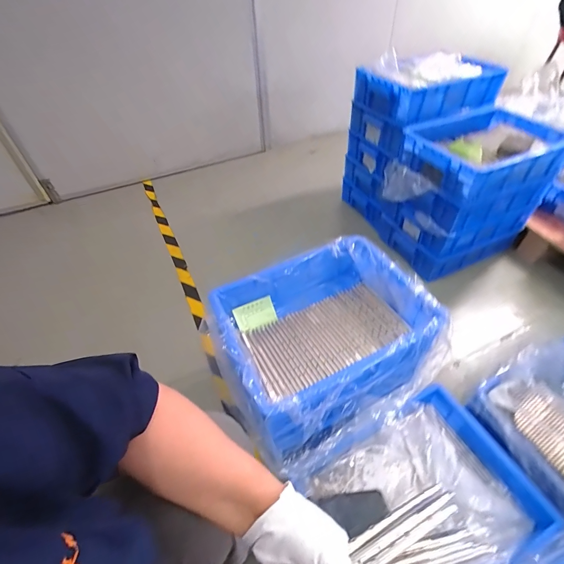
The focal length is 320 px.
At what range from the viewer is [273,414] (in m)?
0.50

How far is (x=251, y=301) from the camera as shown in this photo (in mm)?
738

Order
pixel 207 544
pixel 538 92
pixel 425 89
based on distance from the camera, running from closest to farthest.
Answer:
pixel 207 544 < pixel 425 89 < pixel 538 92

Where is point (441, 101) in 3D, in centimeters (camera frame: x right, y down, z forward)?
(51.4, -58.1, 101.3)

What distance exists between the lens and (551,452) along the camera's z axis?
2.050 ft

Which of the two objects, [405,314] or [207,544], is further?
[405,314]

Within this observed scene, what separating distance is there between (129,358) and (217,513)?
0.577 ft

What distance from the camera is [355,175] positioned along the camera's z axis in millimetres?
1340

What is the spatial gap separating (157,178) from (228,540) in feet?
5.62

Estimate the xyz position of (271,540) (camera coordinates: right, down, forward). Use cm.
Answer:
(-0.9, 23.0, 28.1)

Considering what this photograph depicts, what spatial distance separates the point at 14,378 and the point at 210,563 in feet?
0.97

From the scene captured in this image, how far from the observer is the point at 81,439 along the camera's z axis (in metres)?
0.22

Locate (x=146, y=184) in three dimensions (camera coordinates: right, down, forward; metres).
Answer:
(-0.732, -0.530, 1.707)

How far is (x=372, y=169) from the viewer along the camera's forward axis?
124.2 centimetres

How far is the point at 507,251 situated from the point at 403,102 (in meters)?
0.69

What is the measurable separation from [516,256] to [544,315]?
25.1 centimetres

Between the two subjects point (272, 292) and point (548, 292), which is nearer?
point (272, 292)

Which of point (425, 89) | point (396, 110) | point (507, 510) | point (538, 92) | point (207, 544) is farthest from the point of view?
point (538, 92)

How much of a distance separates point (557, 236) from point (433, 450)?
951mm

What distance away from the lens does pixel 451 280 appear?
1.11 m

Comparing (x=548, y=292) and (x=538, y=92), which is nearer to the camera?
(x=548, y=292)

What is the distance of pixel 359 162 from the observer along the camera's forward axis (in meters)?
1.29

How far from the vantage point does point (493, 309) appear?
106.2 cm
